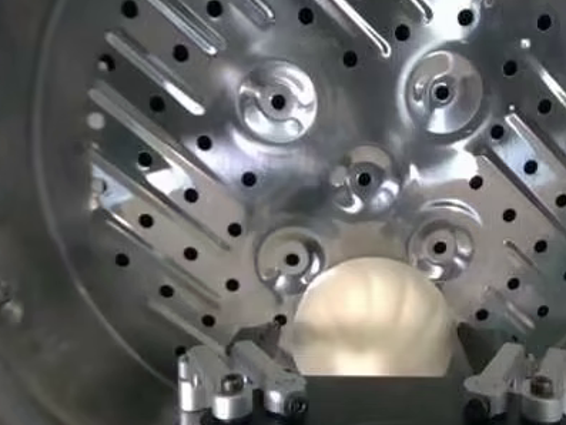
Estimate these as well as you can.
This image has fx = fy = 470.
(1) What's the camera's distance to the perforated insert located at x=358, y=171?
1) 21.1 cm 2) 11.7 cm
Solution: 1) 21.1 cm
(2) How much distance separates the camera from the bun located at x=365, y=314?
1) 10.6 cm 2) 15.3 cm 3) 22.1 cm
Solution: 3) 22.1 cm
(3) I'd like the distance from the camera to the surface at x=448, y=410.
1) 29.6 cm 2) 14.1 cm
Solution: 2) 14.1 cm
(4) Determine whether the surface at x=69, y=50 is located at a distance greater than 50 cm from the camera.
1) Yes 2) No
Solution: 2) No
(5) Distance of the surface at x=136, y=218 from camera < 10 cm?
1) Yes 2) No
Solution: 2) No
